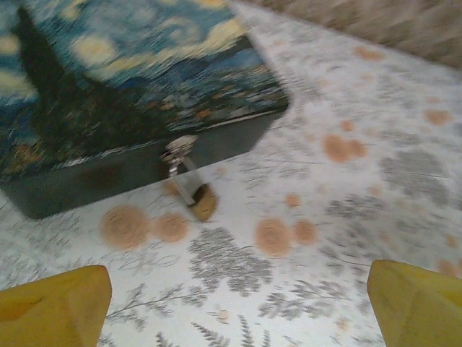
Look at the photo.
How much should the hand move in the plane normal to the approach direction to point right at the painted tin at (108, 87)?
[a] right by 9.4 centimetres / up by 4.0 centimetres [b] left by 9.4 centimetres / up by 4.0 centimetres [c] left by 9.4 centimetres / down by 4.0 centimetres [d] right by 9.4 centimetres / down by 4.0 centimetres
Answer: [b]
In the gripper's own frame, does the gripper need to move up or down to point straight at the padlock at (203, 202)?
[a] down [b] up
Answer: [a]
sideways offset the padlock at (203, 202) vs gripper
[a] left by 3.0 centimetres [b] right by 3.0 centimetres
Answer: [a]
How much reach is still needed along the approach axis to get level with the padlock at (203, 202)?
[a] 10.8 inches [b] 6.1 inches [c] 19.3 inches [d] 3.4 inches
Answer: [b]
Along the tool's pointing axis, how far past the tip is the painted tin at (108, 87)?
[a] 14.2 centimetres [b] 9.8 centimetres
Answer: [a]
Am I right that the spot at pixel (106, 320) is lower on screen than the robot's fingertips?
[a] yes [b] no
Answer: [a]
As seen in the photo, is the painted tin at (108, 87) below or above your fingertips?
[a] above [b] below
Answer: [a]
